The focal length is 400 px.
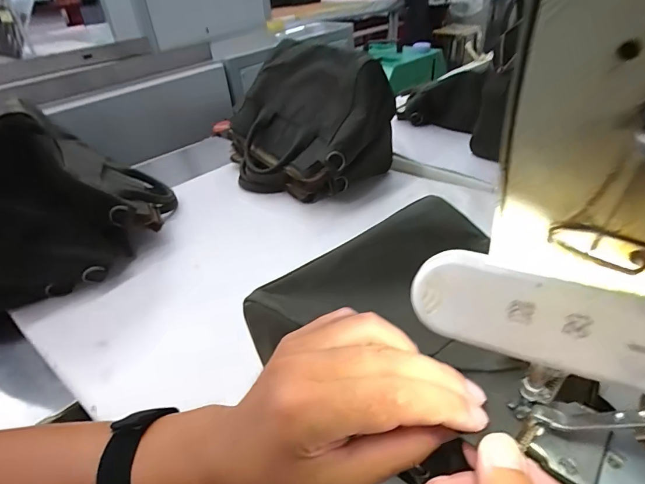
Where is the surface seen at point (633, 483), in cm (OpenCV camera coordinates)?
(13.5, 10.5, 17.5)

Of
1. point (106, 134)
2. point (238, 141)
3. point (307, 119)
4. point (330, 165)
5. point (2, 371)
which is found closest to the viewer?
point (2, 371)

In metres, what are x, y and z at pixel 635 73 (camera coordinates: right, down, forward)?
(0.062, -0.033, 0.080)

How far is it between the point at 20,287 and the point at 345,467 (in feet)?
1.50

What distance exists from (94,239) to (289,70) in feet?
1.47

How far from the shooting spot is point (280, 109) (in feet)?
2.31

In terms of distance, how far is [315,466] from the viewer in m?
0.19

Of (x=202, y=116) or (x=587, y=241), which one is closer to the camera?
(x=587, y=241)

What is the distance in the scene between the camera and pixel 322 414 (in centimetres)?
17.1

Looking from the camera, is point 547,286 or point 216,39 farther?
point 216,39

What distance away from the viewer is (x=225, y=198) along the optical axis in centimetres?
68.5

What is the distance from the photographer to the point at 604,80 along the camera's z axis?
0.08 metres

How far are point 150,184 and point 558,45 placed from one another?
680mm

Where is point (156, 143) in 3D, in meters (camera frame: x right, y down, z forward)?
(-0.531, -0.315, 1.284)

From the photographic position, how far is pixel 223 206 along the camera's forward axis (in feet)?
2.19

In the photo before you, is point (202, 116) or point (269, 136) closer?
point (269, 136)

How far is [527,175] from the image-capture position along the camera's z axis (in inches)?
4.33

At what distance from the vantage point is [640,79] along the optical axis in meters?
0.08

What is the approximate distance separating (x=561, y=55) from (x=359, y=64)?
1.920 ft

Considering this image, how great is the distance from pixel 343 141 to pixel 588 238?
20.00 inches

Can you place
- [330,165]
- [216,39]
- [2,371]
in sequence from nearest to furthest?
1. [2,371]
2. [330,165]
3. [216,39]

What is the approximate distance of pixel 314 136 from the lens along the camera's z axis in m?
0.66

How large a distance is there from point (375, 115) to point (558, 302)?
0.58m
